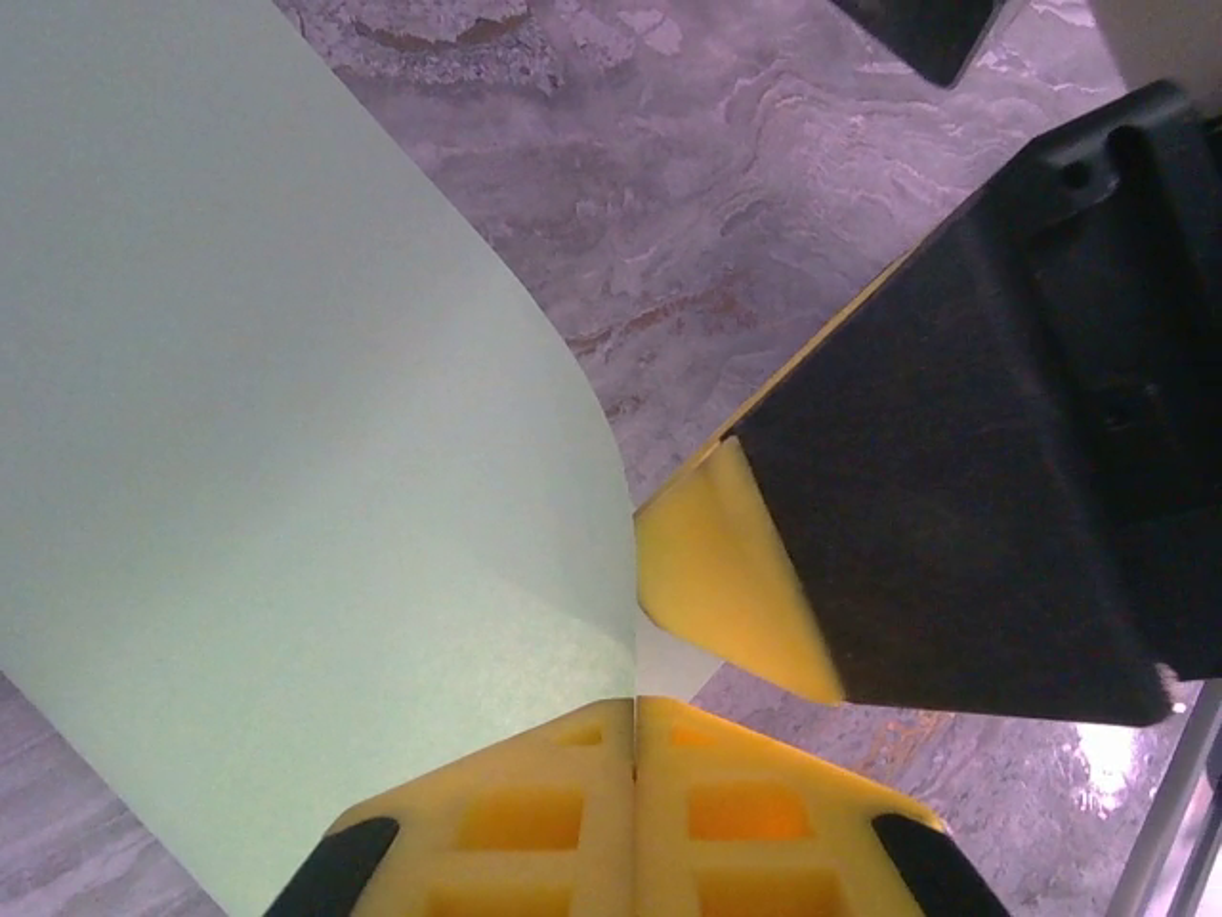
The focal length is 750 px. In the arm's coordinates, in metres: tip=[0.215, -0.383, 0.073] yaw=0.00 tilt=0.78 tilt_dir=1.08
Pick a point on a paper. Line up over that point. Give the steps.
Paper: at (316, 511)
Spot straight below the gripper: (506, 702)
Error right in the image ≈ -0.037 m
Error up in the image ≈ 0.035 m
Image right, in the arm's axes = (cos(yaw), sin(yaw)) = (cos(0.00), sin(0.00)) = (1.000, 0.000)
Image up, in the arm's axes = (-sin(yaw), cos(yaw)) = (0.000, 1.000)
Move = error right * image right + error up * image up = -0.037 * (1.000, 0.000) + 0.035 * (0.000, 1.000) = (-0.037, 0.035) m
New position = tip + move = (0.215, -0.383) + (-0.037, 0.035) = (0.178, -0.348) m
Distance to move = sqrt((-0.037)^2 + 0.035^2) = 0.051 m
Lined up already (within 0.02 m)? 0.051 >= 0.02, so no
